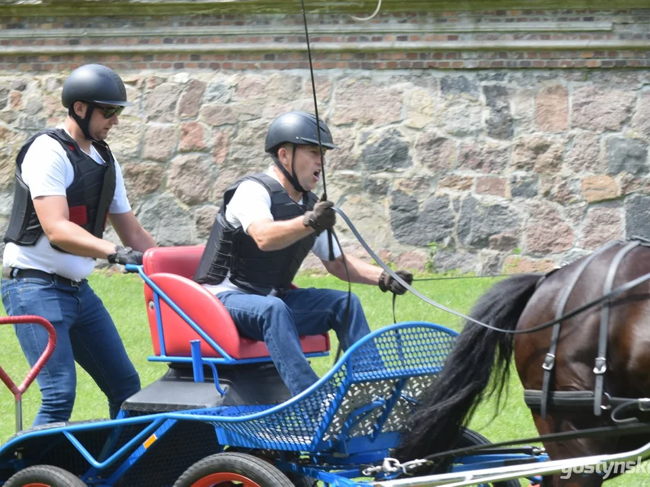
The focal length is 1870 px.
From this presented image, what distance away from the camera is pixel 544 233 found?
56.9 feet

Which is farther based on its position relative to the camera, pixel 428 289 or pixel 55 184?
pixel 428 289

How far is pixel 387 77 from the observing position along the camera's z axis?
17.8 meters

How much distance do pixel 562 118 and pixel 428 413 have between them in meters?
10.0

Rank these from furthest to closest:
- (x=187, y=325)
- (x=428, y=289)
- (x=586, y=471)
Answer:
(x=428, y=289) > (x=187, y=325) > (x=586, y=471)

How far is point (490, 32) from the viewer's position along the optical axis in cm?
1742

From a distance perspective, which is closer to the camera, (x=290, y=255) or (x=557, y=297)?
(x=557, y=297)

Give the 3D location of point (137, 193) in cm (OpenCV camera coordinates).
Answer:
(-188, -50, 1872)

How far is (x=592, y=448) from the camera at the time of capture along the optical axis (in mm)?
6937

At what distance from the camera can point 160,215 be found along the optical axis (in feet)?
61.3

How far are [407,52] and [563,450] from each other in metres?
11.0

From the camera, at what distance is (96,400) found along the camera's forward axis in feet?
41.8

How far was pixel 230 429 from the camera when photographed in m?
7.62

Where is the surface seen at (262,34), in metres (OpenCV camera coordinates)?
(-0.61, -2.04, 18.22)

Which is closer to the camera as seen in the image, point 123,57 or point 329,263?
point 329,263

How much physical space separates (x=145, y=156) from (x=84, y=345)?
994 cm

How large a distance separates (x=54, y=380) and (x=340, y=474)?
4.69ft

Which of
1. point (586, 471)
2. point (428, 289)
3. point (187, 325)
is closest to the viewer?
point (586, 471)

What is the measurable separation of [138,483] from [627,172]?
9.57 m

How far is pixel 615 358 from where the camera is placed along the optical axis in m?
6.79

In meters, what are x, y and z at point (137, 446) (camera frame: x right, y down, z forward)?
(-0.82, 0.88, 8.14)

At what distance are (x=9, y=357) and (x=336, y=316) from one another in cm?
625

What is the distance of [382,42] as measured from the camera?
17.7m
